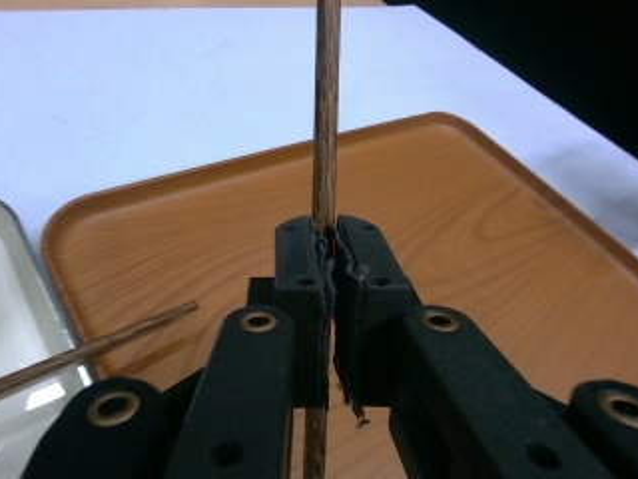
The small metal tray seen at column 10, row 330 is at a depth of 17.6 cm.
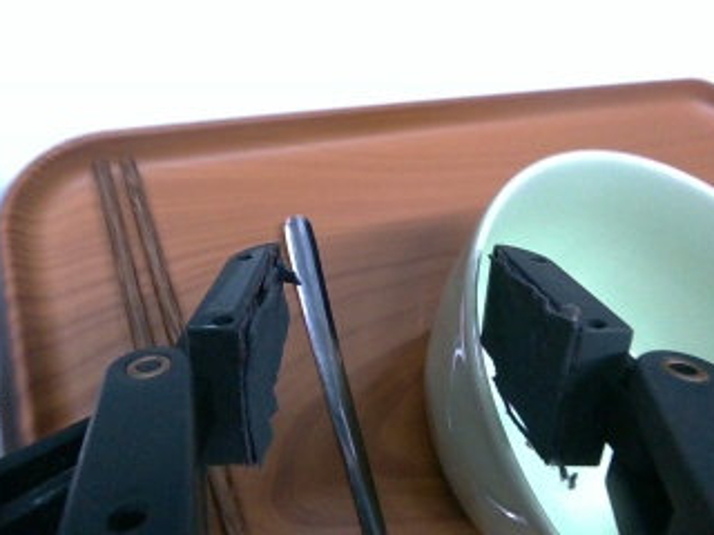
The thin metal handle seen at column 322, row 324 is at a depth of 15.5 cm.
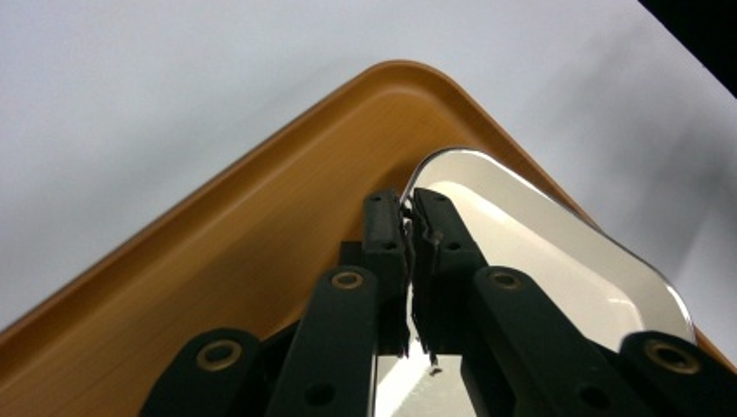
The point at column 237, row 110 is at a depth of 15.9 cm.
